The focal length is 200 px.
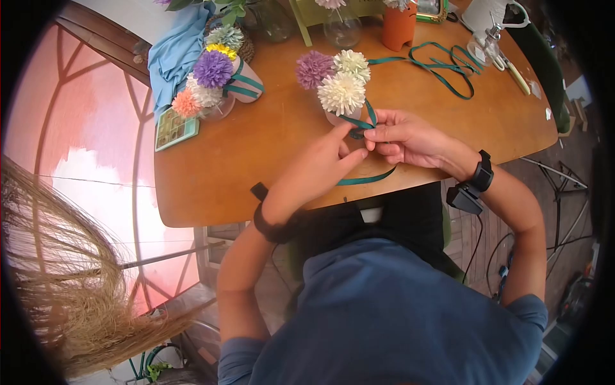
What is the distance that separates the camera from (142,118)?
796 millimetres

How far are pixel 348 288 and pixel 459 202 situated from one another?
23.3 centimetres

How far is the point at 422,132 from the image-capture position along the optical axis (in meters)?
0.215

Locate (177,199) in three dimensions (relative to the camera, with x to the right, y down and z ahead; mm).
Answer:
(-319, 14, 429)

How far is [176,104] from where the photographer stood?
0.299 meters

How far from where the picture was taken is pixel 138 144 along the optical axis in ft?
2.613

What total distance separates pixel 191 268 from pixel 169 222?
1.031m

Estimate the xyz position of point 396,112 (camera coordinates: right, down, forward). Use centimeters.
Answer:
(13.6, -11.9, 25.0)

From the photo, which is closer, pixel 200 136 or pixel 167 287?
pixel 200 136

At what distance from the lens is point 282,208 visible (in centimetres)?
25.9

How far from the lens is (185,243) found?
125.1cm

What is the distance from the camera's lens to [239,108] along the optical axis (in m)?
0.399

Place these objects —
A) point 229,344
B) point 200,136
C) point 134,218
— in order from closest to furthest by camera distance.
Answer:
point 229,344 → point 200,136 → point 134,218

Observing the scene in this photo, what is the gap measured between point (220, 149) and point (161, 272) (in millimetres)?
1072

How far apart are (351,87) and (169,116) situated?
0.501 metres

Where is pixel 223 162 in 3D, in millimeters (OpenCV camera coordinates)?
(-171, -68, 398)

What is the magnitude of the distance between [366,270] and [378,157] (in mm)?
204

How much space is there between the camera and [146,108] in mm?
802

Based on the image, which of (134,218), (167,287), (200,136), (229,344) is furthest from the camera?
(167,287)

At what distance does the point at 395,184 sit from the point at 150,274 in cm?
127.6

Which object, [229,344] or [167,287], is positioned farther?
[167,287]

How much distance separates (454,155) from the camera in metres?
0.211
